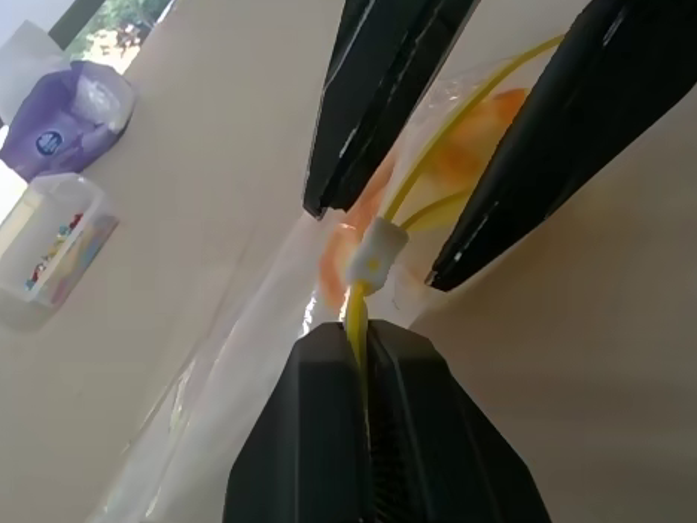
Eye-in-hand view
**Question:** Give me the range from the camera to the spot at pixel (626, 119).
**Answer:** Roughly 84 mm from the viewpoint.

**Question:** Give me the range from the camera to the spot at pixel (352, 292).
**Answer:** Roughly 99 mm from the viewpoint.

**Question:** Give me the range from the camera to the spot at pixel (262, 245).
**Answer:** Roughly 274 mm from the viewpoint.

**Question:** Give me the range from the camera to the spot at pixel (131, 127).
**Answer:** Roughly 511 mm from the viewpoint.

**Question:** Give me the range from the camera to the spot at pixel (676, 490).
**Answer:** Roughly 133 mm from the viewpoint.

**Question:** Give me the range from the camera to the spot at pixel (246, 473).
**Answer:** Roughly 66 mm from the viewpoint.

